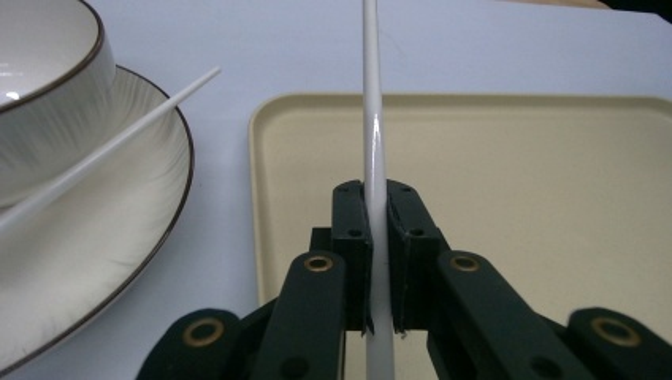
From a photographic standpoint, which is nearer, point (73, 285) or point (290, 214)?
point (73, 285)

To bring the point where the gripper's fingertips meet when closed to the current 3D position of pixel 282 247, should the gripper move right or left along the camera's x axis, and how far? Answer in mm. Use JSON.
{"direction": "left", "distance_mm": 36}

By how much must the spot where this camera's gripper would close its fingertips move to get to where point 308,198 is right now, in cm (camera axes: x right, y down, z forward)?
(-2.5, -0.3, 7.5)

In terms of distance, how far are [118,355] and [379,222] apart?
0.117 meters

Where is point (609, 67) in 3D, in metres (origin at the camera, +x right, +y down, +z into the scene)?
(0.287, -0.129, 0.358)

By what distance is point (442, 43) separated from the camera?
1.091 feet

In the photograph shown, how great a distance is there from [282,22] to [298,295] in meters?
0.304

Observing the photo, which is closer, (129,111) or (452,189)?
(129,111)

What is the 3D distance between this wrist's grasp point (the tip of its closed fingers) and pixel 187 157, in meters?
0.094

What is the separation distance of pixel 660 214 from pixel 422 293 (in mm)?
242

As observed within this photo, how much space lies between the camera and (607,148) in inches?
10.33

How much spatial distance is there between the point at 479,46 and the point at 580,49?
0.131 m

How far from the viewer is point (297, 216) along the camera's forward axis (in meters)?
0.181

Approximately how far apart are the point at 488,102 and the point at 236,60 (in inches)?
7.76

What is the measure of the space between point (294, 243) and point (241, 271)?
0.028 meters

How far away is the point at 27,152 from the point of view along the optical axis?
118 mm

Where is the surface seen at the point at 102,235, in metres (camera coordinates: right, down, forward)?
(-0.105, 0.020, 0.154)

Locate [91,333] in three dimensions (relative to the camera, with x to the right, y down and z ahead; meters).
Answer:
(-0.097, 0.057, 0.135)

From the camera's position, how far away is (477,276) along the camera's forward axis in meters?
0.068

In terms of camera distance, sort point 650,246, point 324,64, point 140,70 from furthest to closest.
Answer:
point 324,64
point 140,70
point 650,246

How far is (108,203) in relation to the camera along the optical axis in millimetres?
164

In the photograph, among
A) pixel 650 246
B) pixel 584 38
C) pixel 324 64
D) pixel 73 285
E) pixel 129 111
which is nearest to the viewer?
pixel 73 285

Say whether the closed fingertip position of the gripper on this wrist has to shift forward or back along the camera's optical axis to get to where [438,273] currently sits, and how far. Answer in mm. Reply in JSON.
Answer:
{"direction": "back", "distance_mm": 42}

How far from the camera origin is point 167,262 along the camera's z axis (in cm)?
15.8

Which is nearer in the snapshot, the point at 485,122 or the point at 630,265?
the point at 630,265

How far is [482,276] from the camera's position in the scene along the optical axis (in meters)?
0.068

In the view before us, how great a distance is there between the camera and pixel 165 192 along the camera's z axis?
16.4cm
